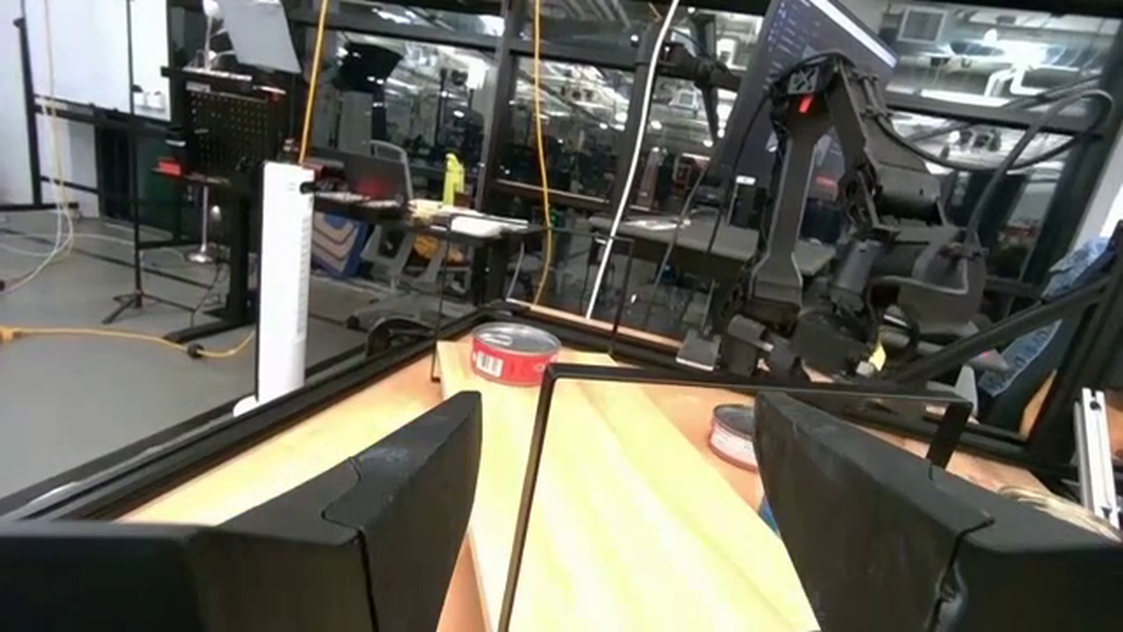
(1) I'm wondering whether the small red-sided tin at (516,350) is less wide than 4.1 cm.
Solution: No.
